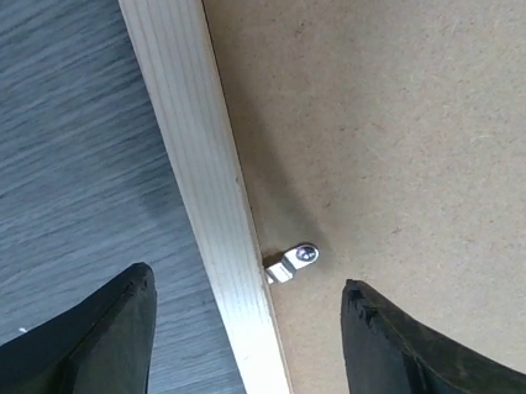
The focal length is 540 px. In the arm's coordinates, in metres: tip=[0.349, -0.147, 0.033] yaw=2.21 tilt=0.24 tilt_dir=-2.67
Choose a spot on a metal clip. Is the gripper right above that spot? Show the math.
Metal clip: at (298, 257)
Going straight down, the gripper lands at: (248, 273)
Error right in the picture: about 0.015 m
Error up in the picture: about -0.001 m
Picture right, in the arm's axes = (cos(yaw), sin(yaw)) = (cos(2.21), sin(2.21)) = (-0.597, 0.803)
Picture up, in the arm's axes = (-sin(yaw), cos(yaw)) = (-0.803, -0.597)
Move = error right * picture right + error up * picture up = 0.015 * (-0.597, 0.803) + (-0.001) * (-0.803, -0.597) = (-0.008, 0.013) m
Goal = tip + move = (0.349, -0.147) + (-0.008, 0.013) = (0.341, -0.134) m
Distance to move = sqrt((-0.008)^2 + 0.013^2) = 0.015 m
Lined up (within 0.02 m)? 0.015 < 0.02, so yes
